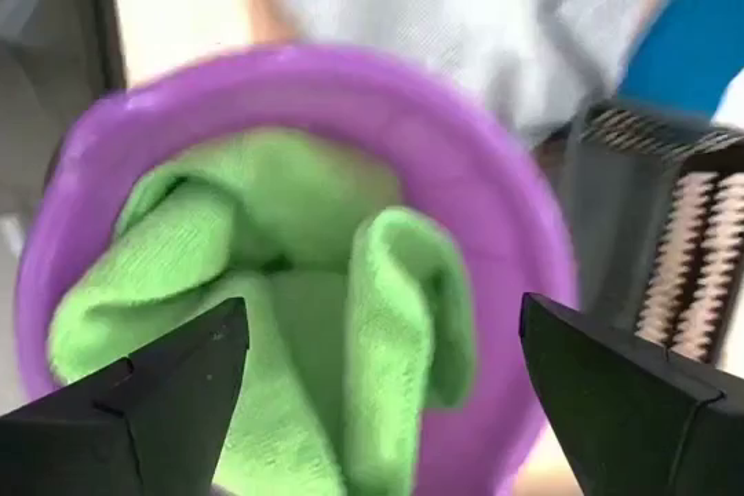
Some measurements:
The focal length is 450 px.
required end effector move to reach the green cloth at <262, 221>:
4.4 centimetres left; 0.4 centimetres up; 6.7 centimetres forward
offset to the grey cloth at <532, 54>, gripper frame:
9.2 centimetres right; 6.8 centimetres up; 17.8 centimetres forward
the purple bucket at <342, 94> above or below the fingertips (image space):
above
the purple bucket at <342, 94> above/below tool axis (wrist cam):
5.1 centimetres up
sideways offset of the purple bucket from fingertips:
1.3 centimetres left
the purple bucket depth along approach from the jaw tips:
5.0 centimetres
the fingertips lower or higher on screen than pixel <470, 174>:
lower
